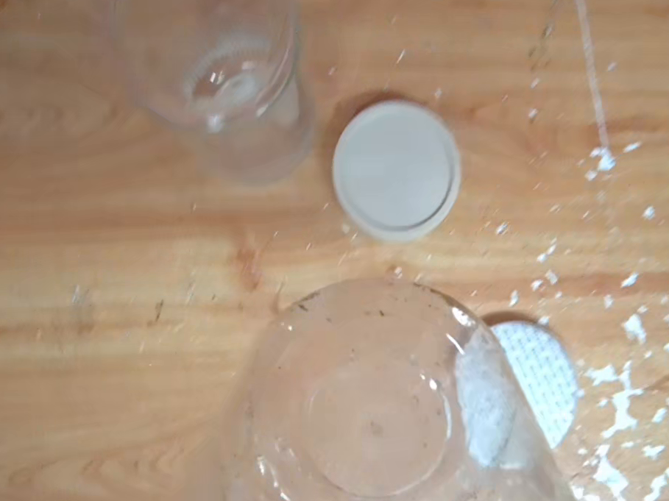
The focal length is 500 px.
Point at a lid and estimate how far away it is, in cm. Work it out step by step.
Location: (396, 173)
Edge pixels: (396, 100), (396, 241)
Span in pixels = 241 − 100 = 141 px
Real span ≈ 8.2 cm
Distance from the camera = focal length × real span / span in pixels = 500 × 8.2 / 141 = 29.1 cm
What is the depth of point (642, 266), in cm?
33.3
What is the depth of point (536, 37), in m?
0.331
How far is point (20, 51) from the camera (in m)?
0.307
